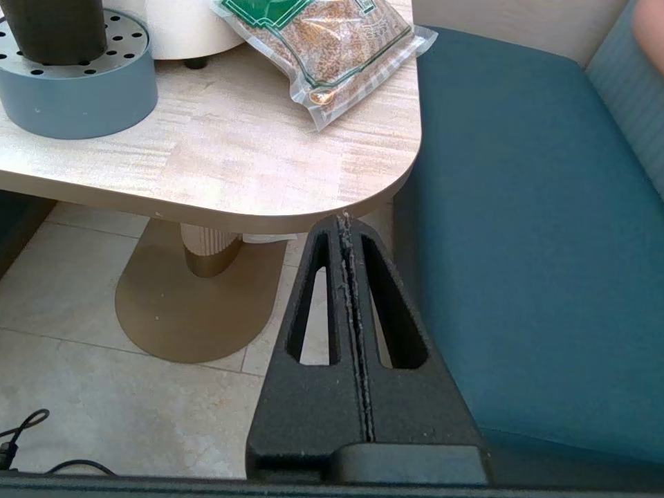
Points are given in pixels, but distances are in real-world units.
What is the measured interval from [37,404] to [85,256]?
38.6cm

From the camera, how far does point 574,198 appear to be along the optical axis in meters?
0.88

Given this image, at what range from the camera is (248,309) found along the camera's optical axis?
1085mm

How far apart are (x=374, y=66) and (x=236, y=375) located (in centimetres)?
76.0

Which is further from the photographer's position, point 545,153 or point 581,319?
point 545,153

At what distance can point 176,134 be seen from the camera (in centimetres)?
35.1

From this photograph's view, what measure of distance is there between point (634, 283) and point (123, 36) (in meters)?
0.81

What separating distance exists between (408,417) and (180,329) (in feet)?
3.39

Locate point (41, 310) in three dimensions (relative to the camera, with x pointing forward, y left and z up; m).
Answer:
(0.988, 0.681, -0.143)

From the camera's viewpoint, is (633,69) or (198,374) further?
(633,69)

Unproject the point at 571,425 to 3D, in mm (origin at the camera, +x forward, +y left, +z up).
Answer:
(591, -308, -227)

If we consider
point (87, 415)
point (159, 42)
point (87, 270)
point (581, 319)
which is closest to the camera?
point (159, 42)

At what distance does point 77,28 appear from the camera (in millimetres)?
296

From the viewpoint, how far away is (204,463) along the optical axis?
2.797 feet

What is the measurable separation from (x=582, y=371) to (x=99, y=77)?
0.68m

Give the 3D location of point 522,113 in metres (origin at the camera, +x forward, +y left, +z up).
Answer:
(1.055, -0.437, 0.313)

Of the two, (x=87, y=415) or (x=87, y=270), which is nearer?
(x=87, y=415)

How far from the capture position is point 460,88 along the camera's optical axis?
1088 millimetres

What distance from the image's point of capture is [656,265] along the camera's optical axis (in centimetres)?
79.9

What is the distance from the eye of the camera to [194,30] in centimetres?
38.5

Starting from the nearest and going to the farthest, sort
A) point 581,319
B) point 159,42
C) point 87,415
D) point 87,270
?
point 159,42 < point 581,319 < point 87,415 < point 87,270

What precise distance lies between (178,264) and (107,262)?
17.7 centimetres

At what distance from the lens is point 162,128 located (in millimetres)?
352
